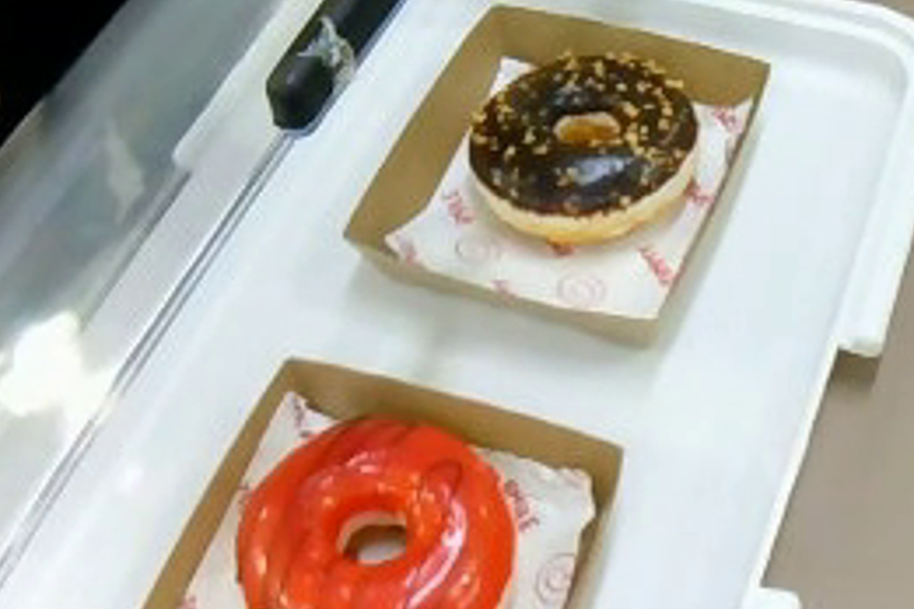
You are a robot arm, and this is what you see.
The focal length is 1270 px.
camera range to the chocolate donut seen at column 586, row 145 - 51.3 centimetres
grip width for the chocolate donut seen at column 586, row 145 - 9.0 centimetres
